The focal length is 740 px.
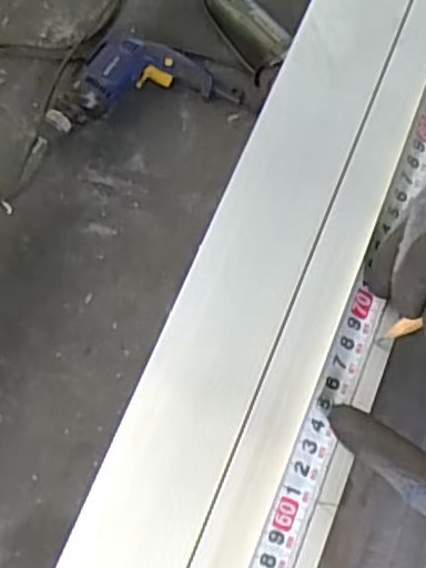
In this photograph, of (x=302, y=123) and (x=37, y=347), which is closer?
(x=302, y=123)

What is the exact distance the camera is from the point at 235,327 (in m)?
0.345

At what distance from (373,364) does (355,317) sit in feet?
0.075

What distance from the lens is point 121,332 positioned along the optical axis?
1030mm

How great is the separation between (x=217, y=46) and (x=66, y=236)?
14.98 inches

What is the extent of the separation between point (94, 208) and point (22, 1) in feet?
1.167

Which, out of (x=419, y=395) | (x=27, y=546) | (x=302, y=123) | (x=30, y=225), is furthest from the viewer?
(x=30, y=225)

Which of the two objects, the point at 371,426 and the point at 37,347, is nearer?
the point at 371,426

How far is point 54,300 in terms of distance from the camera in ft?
3.396

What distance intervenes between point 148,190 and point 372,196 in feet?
2.446

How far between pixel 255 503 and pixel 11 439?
72.8 centimetres

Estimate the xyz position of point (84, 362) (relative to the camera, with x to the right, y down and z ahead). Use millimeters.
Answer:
(-173, 104, 1019)

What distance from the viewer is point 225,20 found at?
1.122m

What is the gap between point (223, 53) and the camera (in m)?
1.133

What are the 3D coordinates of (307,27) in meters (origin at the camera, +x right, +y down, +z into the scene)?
(0.050, -0.135, 0.380)

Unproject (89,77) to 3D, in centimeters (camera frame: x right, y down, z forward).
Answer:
(-17.6, -29.5, 104.1)

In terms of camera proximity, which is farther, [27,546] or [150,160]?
[150,160]

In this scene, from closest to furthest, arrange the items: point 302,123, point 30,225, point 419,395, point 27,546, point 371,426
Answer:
point 371,426 → point 302,123 → point 419,395 → point 27,546 → point 30,225

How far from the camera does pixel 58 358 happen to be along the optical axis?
3.338 feet

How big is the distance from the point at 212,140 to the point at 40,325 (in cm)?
36.9

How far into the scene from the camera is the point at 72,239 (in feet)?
3.476

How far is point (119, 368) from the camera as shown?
102.0cm

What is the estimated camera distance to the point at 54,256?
1.051 m
